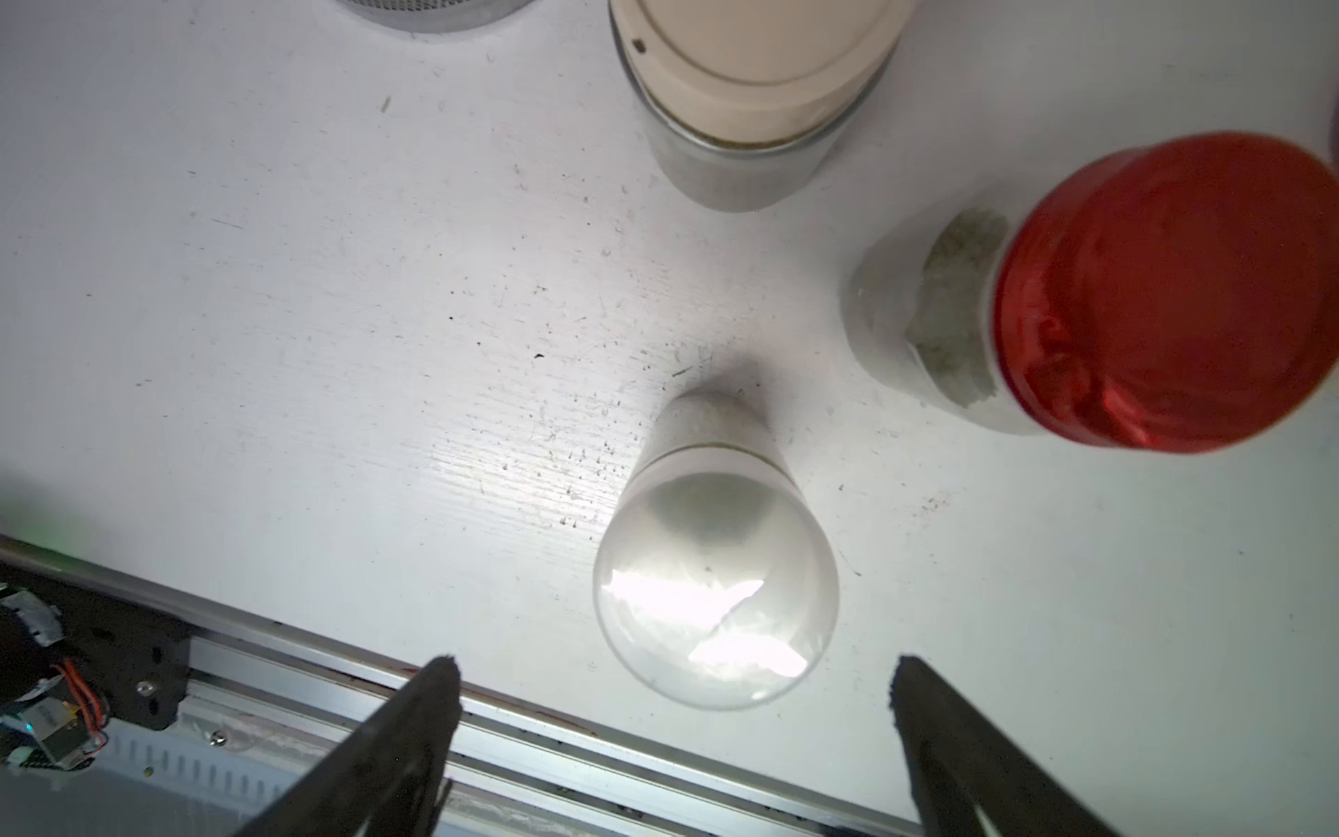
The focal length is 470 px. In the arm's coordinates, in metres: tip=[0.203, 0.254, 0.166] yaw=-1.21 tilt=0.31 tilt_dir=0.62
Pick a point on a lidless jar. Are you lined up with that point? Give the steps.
Lidless jar: at (713, 579)
Going straight down, the gripper lands at: (682, 614)
Error right in the image ~ 0.008 m
Error up in the image ~ 0.009 m
Image right, in the arm's axes = (cos(yaw), sin(yaw)) = (cos(-1.21), sin(-1.21)) = (0.353, -0.936)
Image up, in the arm's axes = (-sin(yaw), cos(yaw)) = (0.936, 0.353)
Move = error right * image right + error up * image up = 0.008 * (0.353, -0.936) + 0.009 * (0.936, 0.353) = (0.011, -0.004) m
Target = tip + move = (0.203, 0.254) + (0.011, -0.004) = (0.214, 0.250) m
Distance to move = sqrt(0.011**2 + (-0.004)**2) = 0.012 m
Lined up (within 0.02 m)? 0.012 < 0.02, so yes
